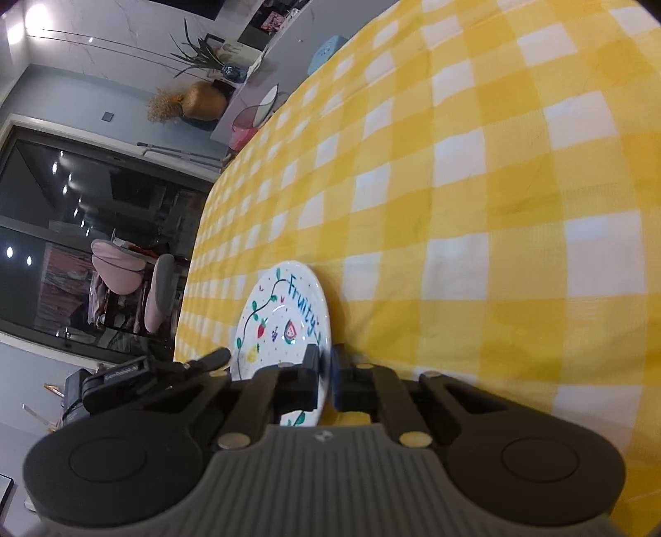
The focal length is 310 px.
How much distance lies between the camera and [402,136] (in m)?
0.168

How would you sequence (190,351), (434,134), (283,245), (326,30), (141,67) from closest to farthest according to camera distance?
(434,134) < (283,245) < (190,351) < (326,30) < (141,67)

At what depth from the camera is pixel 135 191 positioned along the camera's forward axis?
98.24 inches

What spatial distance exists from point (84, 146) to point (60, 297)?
59.35 inches

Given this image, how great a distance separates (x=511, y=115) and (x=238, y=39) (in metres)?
2.125

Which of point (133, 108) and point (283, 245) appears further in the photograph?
point (133, 108)

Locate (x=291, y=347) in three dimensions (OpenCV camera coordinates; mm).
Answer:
(-22, 44, 191)

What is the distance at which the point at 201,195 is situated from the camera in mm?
2756

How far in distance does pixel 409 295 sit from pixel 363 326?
3.2cm

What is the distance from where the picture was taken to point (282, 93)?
56.79 inches

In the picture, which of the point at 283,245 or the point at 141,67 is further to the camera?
the point at 141,67

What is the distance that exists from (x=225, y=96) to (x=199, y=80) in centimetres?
25.4

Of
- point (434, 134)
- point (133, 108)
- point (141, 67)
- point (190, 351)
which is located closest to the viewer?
point (434, 134)

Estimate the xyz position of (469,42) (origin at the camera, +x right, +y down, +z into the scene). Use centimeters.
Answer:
(8.7, -14.2, 13.1)

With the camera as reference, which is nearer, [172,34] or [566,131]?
[566,131]

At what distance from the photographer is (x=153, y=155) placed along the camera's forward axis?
214.0cm

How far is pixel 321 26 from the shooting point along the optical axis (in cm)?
116.5

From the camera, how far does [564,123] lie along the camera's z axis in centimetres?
8.5

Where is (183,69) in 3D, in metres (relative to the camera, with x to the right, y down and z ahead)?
(-1.052, -1.534, 1.721)

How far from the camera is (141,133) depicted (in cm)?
210.2

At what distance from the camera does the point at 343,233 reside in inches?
7.71

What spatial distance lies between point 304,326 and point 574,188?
15.8cm

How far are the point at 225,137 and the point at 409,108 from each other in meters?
2.509
